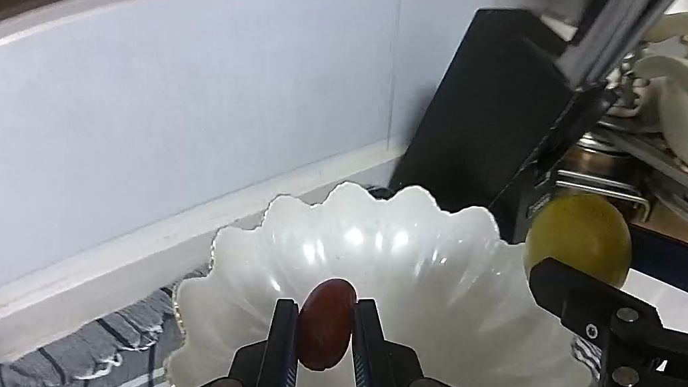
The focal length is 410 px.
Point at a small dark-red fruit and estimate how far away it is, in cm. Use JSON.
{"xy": [325, 324], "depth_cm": 11.5}
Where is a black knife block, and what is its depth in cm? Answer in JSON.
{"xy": [497, 107], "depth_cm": 29.8}
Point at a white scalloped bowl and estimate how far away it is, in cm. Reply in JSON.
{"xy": [223, 287], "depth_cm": 29.2}
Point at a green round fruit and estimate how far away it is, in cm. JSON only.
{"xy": [578, 239], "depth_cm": 12.6}
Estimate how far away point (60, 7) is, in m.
0.227
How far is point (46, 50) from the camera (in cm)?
20.9
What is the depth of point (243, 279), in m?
0.308
